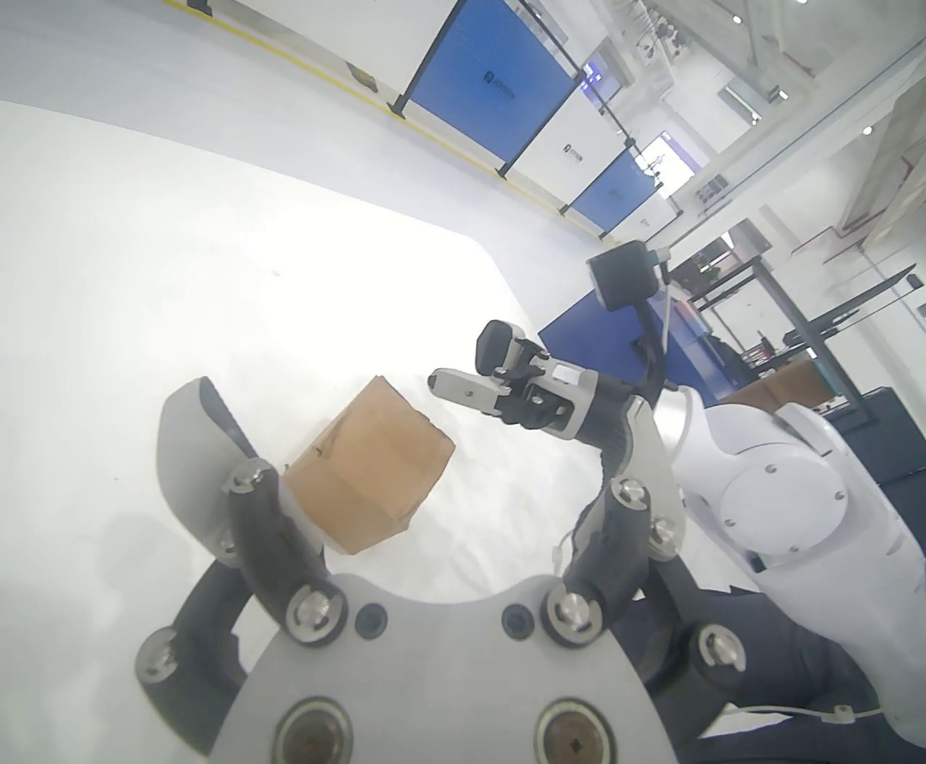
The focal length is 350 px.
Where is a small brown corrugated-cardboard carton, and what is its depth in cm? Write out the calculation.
Position in the image: (364, 476)
Edges: (326, 427), (414, 511)
Span in pixels = √((414 − 326)² + (511 − 427)²) = 122 px
Physical span ≈ 7.5 cm
Depth = focal length × physical span / span in pixels = 350 × 7.5 / 122 = 21.5 cm
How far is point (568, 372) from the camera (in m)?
0.27
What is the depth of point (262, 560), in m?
0.07
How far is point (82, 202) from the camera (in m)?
0.27
